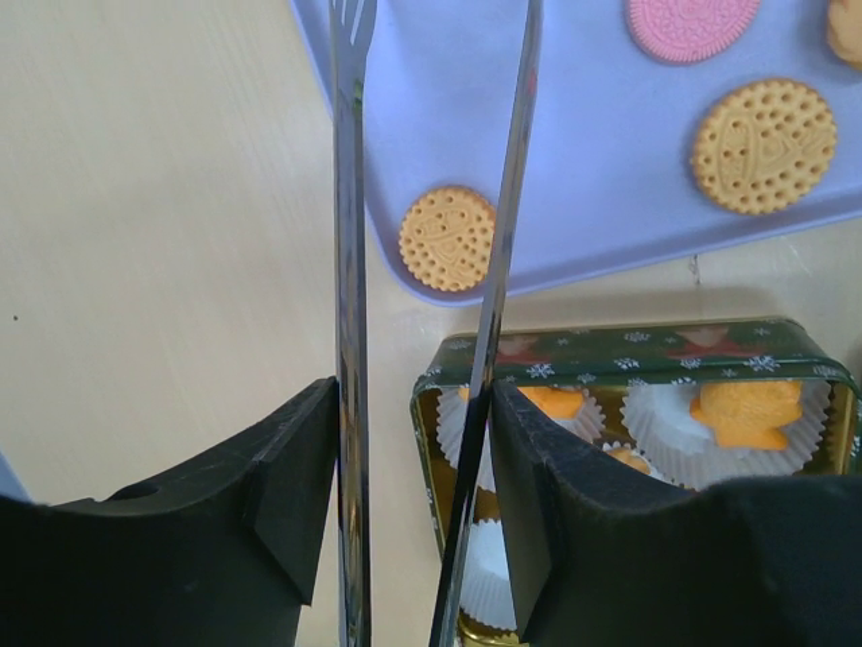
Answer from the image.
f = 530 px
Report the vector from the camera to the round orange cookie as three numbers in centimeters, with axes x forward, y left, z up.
(23.9, -0.5, 4.2)
